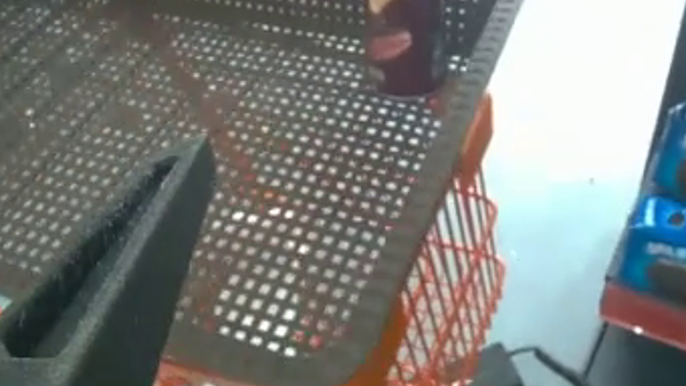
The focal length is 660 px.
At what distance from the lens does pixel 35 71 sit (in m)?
0.597

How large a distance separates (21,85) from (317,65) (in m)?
0.252

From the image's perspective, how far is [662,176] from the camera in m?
0.714

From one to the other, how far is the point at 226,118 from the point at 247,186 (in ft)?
0.258

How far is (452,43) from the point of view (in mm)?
515

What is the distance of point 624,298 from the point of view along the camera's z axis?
2.287 feet

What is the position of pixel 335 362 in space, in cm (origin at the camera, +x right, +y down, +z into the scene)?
(-0.2, 7.8, 30.4)

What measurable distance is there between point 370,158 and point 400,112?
0.050 metres

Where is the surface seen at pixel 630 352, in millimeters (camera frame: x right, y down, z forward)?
(476, 263, 1040)

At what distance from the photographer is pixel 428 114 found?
0.492 metres

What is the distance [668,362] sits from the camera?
3.339 feet

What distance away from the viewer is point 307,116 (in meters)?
0.514

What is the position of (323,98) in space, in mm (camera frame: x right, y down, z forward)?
(-13, -74, 523)

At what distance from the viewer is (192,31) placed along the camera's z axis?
60.2 centimetres

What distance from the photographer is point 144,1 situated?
0.636m
